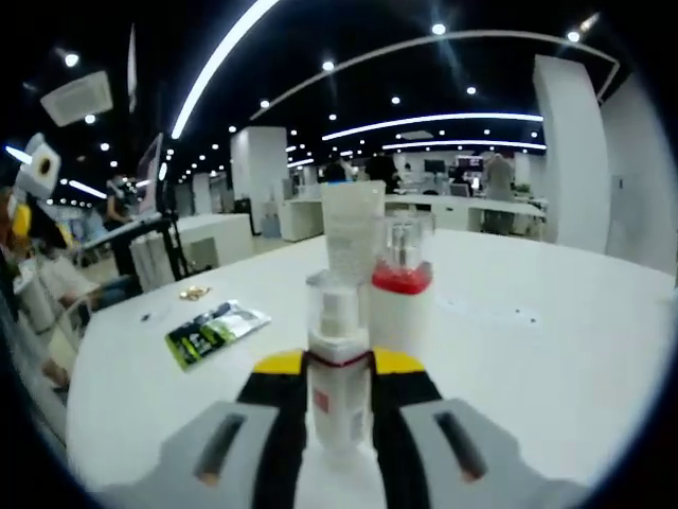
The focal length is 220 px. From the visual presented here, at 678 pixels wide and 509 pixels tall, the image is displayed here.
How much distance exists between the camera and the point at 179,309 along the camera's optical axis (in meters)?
0.352

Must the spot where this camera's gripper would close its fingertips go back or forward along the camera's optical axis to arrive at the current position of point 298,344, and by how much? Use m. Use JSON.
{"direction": "forward", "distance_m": 0.143}

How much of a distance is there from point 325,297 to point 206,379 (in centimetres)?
22.5

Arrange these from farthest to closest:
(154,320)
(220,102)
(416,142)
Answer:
(416,142)
(220,102)
(154,320)

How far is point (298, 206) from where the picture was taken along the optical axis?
3779mm

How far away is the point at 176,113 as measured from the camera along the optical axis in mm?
2530

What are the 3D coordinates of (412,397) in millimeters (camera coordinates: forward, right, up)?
(68, 28, -55)

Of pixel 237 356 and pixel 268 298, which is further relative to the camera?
pixel 268 298

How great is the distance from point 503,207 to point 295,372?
2435mm

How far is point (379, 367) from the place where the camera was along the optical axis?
0.091 meters

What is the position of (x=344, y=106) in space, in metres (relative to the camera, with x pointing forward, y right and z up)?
(4.074, 0.118, 3.175)

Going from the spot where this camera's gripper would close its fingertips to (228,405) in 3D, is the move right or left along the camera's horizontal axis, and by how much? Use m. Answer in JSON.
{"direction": "left", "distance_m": 0.050}

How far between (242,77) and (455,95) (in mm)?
3782

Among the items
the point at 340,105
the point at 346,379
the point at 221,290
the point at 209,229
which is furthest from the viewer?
the point at 340,105

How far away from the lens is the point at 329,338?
9.7cm

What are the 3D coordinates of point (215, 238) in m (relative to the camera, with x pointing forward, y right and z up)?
(1.791, -1.119, 0.136)

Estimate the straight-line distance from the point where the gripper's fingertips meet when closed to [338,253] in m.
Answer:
0.074

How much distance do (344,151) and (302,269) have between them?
6.165 m

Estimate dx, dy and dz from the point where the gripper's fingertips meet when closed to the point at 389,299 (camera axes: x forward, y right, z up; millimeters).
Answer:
(10, 21, 26)

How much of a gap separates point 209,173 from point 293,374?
637.0 centimetres

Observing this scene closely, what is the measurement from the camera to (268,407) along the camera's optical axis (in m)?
0.061

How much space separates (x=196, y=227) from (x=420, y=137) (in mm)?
5888

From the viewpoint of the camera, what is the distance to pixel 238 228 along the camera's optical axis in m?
1.948

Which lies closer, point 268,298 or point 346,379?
point 346,379

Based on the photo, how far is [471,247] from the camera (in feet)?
1.961

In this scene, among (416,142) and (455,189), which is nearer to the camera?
(455,189)

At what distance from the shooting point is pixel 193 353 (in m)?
0.229
